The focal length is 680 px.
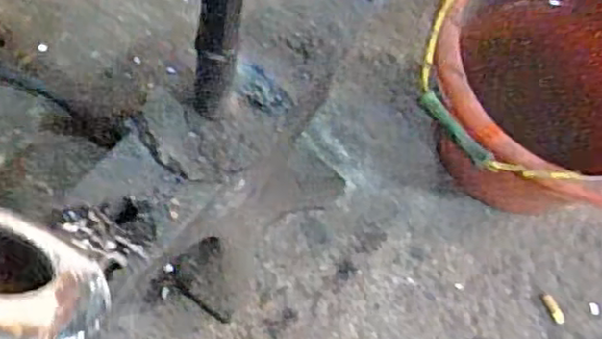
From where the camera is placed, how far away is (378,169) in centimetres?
76.9

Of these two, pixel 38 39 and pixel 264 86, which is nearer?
pixel 264 86

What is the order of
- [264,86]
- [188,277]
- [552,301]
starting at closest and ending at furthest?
1. [264,86]
2. [188,277]
3. [552,301]

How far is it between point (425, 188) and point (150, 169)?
14.77 inches

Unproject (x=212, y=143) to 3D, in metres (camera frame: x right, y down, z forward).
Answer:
(-0.066, -0.019, 0.501)

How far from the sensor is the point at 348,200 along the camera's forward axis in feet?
2.454

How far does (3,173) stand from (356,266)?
0.393 m

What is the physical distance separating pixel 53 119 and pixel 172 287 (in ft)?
0.792

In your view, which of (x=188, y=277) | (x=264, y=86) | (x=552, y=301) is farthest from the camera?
(x=552, y=301)

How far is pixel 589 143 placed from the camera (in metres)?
0.730

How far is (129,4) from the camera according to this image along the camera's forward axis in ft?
2.689

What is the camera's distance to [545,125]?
0.788 metres

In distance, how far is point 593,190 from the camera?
22.26 inches

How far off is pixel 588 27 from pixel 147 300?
0.535 m

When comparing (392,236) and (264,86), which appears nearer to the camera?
(264,86)

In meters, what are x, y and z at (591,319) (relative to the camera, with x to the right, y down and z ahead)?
(0.301, 0.156, 0.747)

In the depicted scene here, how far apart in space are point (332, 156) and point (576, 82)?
0.267m

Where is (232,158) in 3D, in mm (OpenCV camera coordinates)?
(-51, -8, 503)

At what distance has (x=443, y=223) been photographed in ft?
2.511

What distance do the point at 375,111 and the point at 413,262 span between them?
0.579 feet

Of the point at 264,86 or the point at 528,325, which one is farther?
the point at 528,325

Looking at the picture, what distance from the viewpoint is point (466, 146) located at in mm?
585

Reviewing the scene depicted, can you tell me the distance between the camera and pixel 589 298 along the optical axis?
754 millimetres
